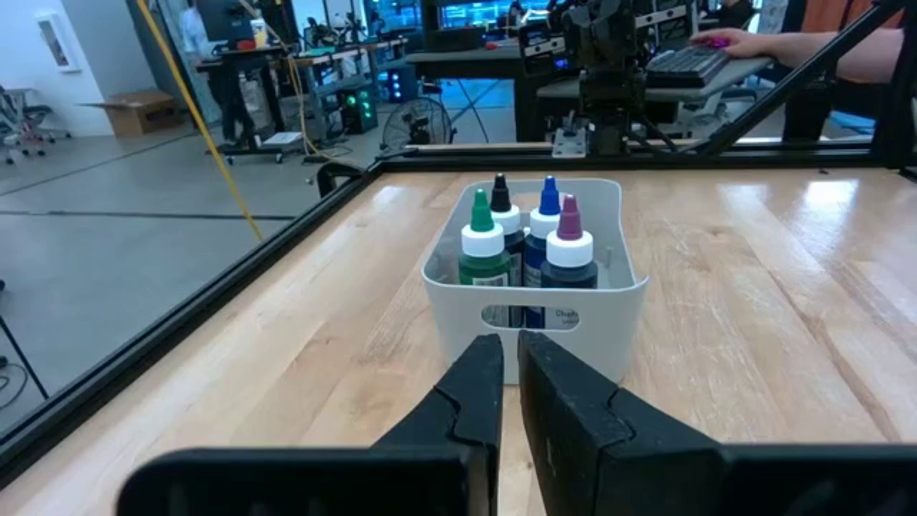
To bring the tool in line with the small bottle @ (505, 209), nudge it right.
Only counting the approach direction, the small bottle @ (505, 209) is forward of the fingertip plane by 222 millimetres.
